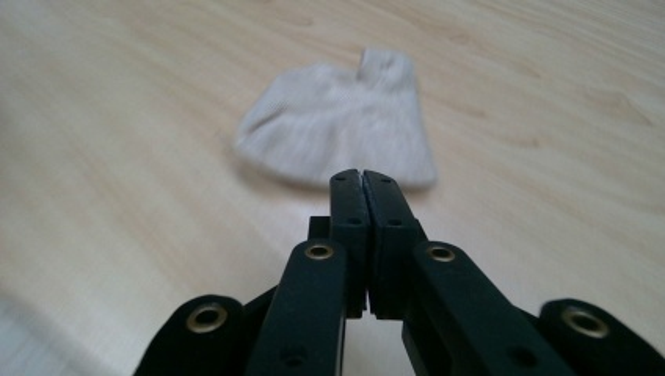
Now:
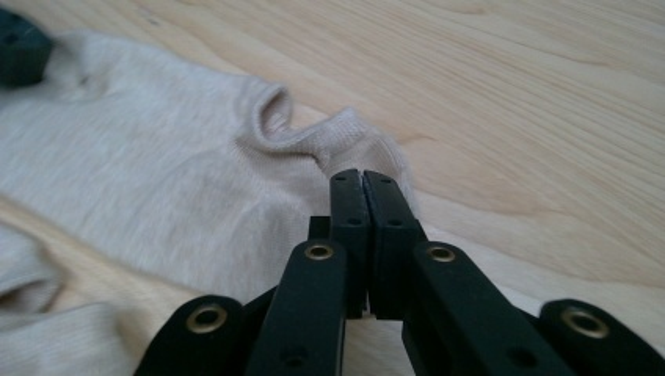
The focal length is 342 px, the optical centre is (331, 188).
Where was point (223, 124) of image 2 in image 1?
hidden
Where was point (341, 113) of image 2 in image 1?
hidden
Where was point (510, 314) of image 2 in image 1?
on the gripper
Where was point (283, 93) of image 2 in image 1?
hidden
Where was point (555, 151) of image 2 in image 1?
hidden
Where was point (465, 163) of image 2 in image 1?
hidden
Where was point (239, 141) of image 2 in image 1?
hidden
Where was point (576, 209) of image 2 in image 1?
out of view
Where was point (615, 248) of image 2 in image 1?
out of view
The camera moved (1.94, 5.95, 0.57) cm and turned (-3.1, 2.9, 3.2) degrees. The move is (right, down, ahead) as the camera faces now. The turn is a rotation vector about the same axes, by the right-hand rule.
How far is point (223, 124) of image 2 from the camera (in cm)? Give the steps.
Same point in image 1: hidden, so can't triangulate
Estimated depth ≈ 11.7 cm
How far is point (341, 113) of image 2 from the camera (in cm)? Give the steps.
Same point in image 1: hidden, so can't triangulate
Estimated depth ≈ 11.9 cm
